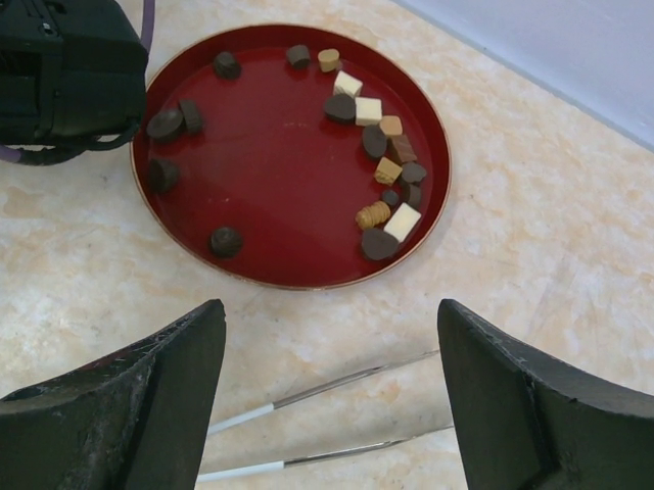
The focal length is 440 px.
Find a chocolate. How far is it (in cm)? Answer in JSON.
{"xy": [224, 242], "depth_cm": 37.4}
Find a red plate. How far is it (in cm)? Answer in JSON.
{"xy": [275, 181], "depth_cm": 42.4}
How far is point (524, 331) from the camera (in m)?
0.413
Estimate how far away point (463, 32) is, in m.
0.573
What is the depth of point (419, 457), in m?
0.352
